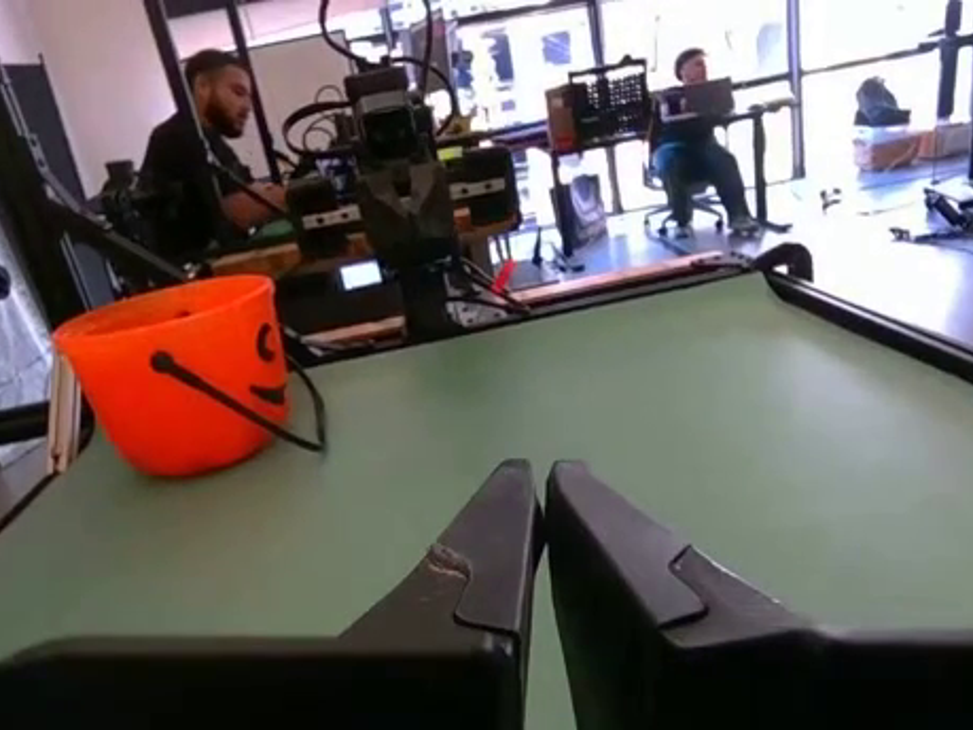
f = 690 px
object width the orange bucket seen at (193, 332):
14.9cm
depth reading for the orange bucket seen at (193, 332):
50.9cm
